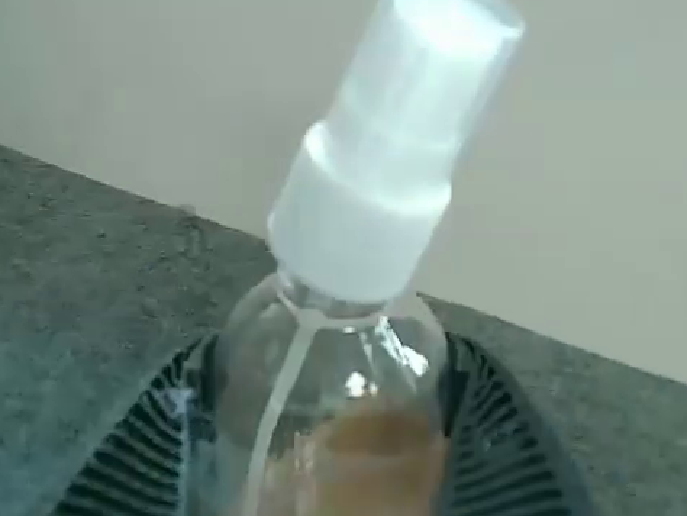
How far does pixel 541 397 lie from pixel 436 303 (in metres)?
0.07

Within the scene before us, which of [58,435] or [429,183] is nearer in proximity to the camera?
[429,183]

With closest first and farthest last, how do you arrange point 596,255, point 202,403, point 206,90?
1. point 202,403
2. point 596,255
3. point 206,90

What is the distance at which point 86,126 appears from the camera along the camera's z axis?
0.38 metres

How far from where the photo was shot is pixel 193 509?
8.8 centimetres

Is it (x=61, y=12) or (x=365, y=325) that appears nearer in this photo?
(x=365, y=325)

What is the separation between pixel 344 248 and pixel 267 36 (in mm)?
245

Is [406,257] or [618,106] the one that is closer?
[406,257]

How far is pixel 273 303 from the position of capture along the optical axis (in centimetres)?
10.3

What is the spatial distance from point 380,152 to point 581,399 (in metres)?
0.26

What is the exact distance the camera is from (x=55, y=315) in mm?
305

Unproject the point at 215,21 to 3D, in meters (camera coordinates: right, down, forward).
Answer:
(-0.062, -0.114, 0.310)

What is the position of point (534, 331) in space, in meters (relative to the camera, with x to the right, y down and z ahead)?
(0.097, 0.037, 0.335)

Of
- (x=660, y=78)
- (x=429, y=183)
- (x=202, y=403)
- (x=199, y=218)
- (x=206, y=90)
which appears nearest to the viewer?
(x=429, y=183)

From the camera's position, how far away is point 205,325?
0.31m

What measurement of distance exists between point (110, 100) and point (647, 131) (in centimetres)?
27.2

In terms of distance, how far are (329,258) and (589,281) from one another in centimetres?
25.3

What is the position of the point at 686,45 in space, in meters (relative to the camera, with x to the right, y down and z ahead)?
(0.129, -0.080, 0.241)

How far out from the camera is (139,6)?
322 mm

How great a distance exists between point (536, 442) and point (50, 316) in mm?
266

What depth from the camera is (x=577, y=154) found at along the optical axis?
0.917ft

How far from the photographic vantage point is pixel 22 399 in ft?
0.88

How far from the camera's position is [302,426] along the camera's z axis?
0.338 ft
